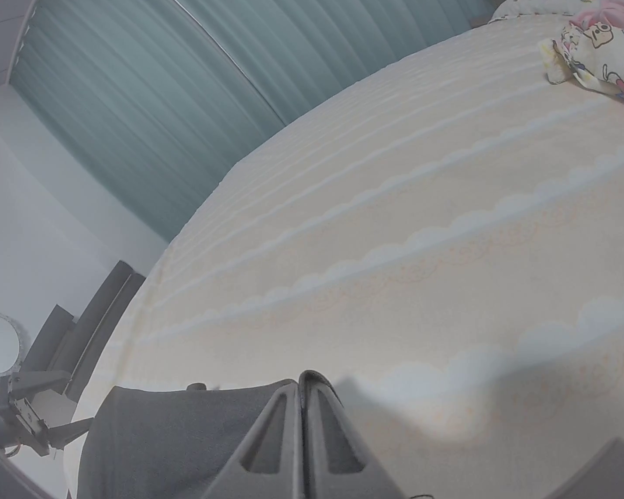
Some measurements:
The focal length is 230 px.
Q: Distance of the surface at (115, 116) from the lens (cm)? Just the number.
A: 121.9
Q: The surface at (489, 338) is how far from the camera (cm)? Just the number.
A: 7.3
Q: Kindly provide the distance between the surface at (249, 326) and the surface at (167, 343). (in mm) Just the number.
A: 149
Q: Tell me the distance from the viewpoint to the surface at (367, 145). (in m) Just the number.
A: 0.276
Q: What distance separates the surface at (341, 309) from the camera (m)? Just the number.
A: 0.128
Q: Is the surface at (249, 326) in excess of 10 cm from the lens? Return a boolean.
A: True
